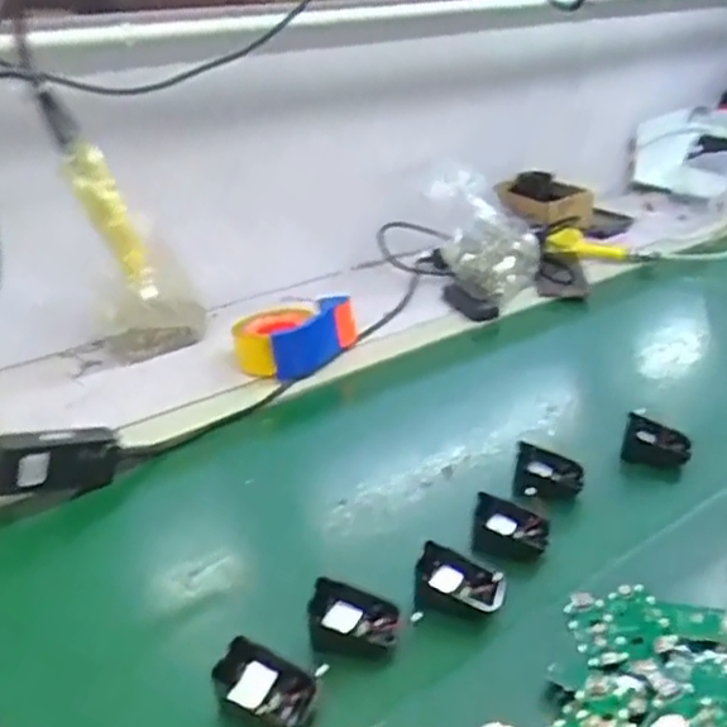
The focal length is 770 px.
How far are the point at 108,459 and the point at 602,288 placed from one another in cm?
76.0

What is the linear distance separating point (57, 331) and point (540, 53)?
3.583 feet

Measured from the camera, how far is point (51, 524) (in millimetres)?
764

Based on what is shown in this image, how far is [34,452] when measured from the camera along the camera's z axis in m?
0.697

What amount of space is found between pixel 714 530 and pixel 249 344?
52.9 cm

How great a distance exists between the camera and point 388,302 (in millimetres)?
1283

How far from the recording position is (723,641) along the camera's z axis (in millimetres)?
570

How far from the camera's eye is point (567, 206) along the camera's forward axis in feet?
4.362

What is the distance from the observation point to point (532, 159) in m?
1.804

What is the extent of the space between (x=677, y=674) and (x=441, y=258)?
31.68 inches

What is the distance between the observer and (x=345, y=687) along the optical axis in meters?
0.558

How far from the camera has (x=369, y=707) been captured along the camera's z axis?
55.7 centimetres

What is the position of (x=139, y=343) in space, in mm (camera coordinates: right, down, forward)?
(-290, -26, 989)

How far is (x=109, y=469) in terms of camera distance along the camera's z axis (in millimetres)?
741

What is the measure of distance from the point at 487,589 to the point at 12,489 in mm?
425

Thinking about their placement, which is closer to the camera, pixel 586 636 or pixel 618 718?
pixel 618 718

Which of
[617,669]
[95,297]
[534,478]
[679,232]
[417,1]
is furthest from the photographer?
[679,232]

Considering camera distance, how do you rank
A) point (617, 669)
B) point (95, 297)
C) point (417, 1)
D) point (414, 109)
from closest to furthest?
point (617, 669), point (95, 297), point (417, 1), point (414, 109)

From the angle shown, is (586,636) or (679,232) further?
(679,232)

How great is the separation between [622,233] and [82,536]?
1025 millimetres

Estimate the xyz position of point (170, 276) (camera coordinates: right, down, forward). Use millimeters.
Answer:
(-248, -112, 979)

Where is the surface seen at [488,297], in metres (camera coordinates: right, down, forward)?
(0.180, -0.095, 1.102)

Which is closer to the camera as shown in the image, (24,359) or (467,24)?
(24,359)
